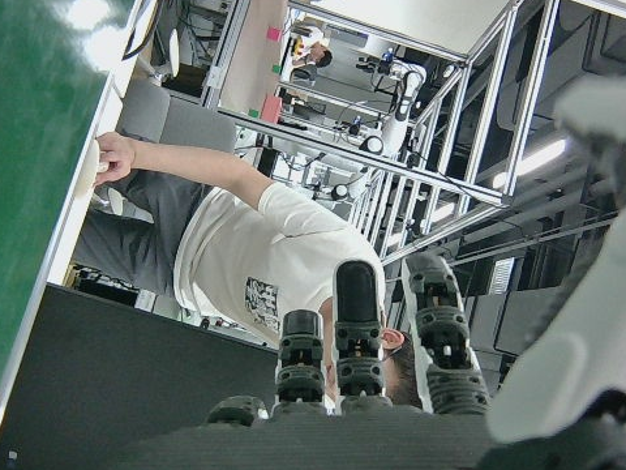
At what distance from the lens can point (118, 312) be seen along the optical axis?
1.788 ft

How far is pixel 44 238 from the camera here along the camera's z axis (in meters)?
0.214

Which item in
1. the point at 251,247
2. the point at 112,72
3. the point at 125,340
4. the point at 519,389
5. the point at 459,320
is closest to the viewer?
the point at 519,389

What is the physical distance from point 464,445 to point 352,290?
14.4 cm

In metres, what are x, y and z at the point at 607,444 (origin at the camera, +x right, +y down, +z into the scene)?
(0.036, 0.025, 0.072)

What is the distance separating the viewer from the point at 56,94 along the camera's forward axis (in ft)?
0.636

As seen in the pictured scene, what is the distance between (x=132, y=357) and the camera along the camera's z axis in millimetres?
549

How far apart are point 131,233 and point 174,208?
0.139 m

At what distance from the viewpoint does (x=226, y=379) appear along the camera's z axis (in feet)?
1.805

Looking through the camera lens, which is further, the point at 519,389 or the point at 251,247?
the point at 251,247

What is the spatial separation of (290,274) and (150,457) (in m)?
1.188

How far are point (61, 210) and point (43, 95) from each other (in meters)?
0.051

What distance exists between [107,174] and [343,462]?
1026 mm

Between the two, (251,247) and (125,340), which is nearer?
(125,340)

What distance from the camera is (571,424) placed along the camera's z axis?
0.077 m

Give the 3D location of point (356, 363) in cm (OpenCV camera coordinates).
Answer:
(1.7, 4.9, 22.9)

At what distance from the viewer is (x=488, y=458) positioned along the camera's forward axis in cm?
8.5

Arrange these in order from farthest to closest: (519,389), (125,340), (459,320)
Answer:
(125,340) → (459,320) → (519,389)

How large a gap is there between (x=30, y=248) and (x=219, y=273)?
1185 mm

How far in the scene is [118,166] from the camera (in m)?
1.065

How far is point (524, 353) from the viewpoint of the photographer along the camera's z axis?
0.091m

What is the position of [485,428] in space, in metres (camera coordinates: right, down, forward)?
(0.030, 0.033, 0.102)

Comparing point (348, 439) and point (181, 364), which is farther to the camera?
point (181, 364)
